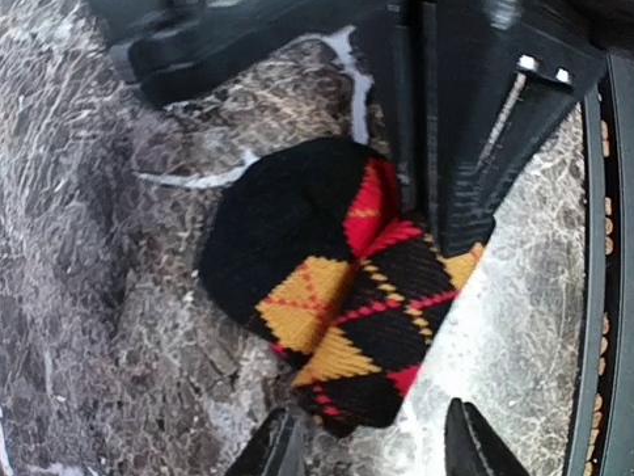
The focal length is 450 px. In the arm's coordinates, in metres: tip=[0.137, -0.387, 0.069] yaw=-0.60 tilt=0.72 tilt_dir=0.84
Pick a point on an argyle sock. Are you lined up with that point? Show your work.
Argyle sock: at (312, 260)
Where the gripper would land if lowered vertically: (364, 405)
Offset right in the picture ≈ -0.014 m
Offset up in the picture ≈ 0.043 m
Picture right, in the arm's axes = (cos(yaw), sin(yaw)) = (cos(-0.60), sin(-0.60)) = (0.825, -0.565)
Picture up, in the arm's axes = (-sin(yaw), cos(yaw)) = (0.565, 0.825)
Move = offset right * picture right + offset up * picture up = -0.014 * (0.825, -0.565) + 0.043 * (0.565, 0.825) = (0.013, 0.043) m
Goal = tip + move = (0.137, -0.387) + (0.013, 0.043) = (0.150, -0.344) m
Distance to move = sqrt(0.013^2 + 0.043^2) = 0.045 m
Lined up (within 0.02 m)? 0.045 >= 0.02, so no
